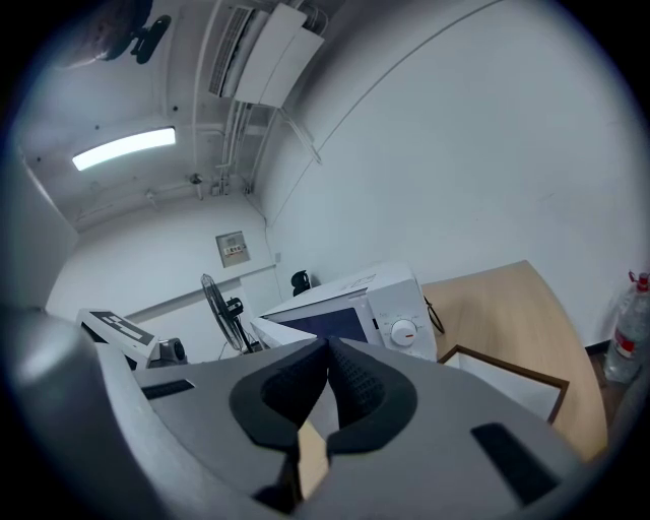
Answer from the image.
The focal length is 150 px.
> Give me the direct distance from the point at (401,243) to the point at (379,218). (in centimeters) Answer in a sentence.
The direct distance between the point at (401,243) and the point at (379,218) works out to 25.2 cm.
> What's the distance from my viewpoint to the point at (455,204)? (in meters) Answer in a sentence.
The distance from the camera to the point at (455,204) is 0.707 m.
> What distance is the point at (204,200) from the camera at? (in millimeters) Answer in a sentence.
Along the camera's viewing axis, the point at (204,200) is 2321 mm out.
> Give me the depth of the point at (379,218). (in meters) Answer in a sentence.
The camera sees the point at (379,218) at a depth of 1.124 m.
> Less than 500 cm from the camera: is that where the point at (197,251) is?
Yes.
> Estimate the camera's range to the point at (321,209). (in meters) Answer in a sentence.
The range from the camera to the point at (321,209) is 1.590 m.
